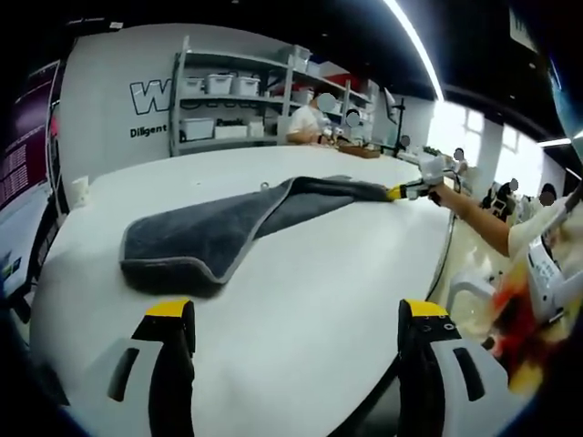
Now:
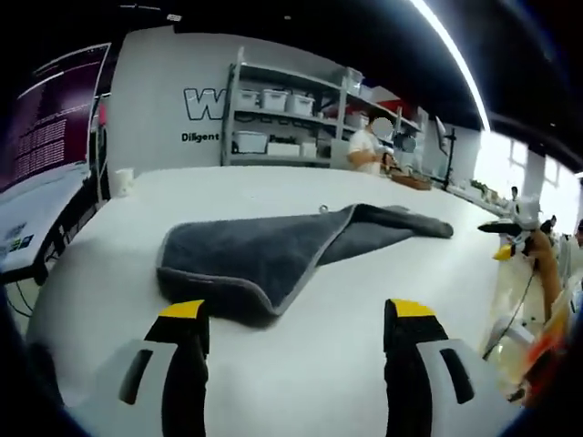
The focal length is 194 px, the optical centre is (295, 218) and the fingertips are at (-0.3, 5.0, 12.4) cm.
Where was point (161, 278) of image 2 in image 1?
[125, 269]
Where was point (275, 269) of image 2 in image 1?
[218, 245]
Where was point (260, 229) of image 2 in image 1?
[204, 213]
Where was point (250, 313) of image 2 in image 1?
[198, 285]
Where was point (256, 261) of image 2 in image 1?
[201, 242]
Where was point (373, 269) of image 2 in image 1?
[313, 235]
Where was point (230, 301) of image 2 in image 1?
[181, 278]
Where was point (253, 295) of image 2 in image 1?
[197, 269]
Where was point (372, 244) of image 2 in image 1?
[309, 213]
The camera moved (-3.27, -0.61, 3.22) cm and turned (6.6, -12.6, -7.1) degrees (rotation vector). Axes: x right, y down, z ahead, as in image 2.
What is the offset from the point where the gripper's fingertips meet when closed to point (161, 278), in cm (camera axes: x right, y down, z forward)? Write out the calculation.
Match in image 1: (125, 269)
Lens distortion: too large to triangulate
Estimated depth ≈ 18.8 cm
Right of the camera ≈ -16.4 cm
Down from the camera ≈ 7.3 cm
From the fingertips = (right, down, depth) - fingertips = (-16.4, 7.3, 18.8) - (-0.3, 5.0, 12.4) = (-16.1, 2.3, 6.4) cm
Between the fingers? no
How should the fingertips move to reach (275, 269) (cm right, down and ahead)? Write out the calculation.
Match in image 1: (218, 245)
Lens distortion: too large to triangulate
Estimated depth ≈ 24.6 cm
Right of the camera = (x - centre x) * depth / focal length = (275 - 295) * 24.6 / 194 = -2.5 cm
Down from the camera = (y - centre y) * depth / focal length = (269 - 218) * 24.6 / 194 = 6.5 cm
From the fingertips = (right, down, depth) - fingertips = (-2.5, 6.5, 24.6) - (-0.3, 5.0, 12.4) = (-2.2, 1.5, 12.2) cm
Between the fingers? no
